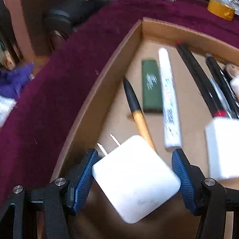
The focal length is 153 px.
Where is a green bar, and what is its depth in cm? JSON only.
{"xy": [151, 85], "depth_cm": 15.8}
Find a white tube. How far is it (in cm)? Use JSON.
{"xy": [170, 99], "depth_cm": 14.7}
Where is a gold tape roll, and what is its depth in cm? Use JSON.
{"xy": [221, 9], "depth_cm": 38.0}
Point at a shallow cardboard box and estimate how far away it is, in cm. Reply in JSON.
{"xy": [93, 92], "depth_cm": 11.9}
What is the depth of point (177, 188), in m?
0.08
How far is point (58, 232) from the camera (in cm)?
3.9
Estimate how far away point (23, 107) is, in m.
0.14
